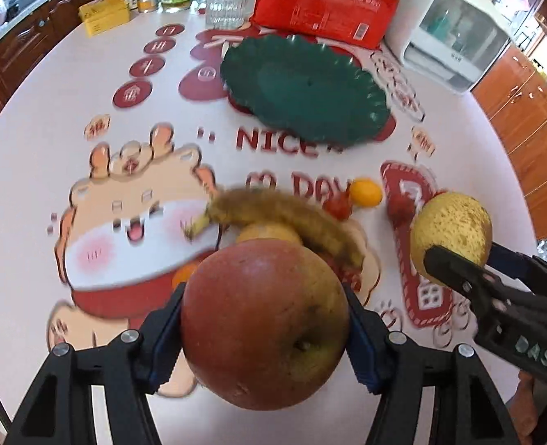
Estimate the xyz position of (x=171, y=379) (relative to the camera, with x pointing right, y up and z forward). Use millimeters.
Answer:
(-82, -129, 166)

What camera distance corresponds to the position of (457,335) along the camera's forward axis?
232mm

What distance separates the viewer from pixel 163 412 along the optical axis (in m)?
0.152

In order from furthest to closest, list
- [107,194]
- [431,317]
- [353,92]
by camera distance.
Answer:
[353,92] → [431,317] → [107,194]

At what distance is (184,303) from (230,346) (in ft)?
0.080

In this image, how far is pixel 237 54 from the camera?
0.298 m

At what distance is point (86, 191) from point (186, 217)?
117mm

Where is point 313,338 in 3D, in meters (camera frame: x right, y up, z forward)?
(0.014, -0.038, 0.076)

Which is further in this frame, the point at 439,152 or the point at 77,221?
the point at 439,152

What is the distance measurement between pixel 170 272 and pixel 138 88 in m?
0.252

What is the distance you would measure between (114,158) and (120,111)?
7.7cm

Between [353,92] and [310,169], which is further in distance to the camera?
[353,92]

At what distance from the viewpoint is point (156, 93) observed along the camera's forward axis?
0.271 meters

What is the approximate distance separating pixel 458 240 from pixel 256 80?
0.298 meters

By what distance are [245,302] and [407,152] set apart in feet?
1.133

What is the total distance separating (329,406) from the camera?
18.1 cm

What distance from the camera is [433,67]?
43.1 centimetres

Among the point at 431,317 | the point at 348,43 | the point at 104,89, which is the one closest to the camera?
the point at 431,317

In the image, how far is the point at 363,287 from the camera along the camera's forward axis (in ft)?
0.758

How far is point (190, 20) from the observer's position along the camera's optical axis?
367 millimetres

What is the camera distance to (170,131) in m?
0.252

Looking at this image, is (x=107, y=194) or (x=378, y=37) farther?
(x=378, y=37)

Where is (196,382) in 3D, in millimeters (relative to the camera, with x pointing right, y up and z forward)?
(-61, -131, 170)
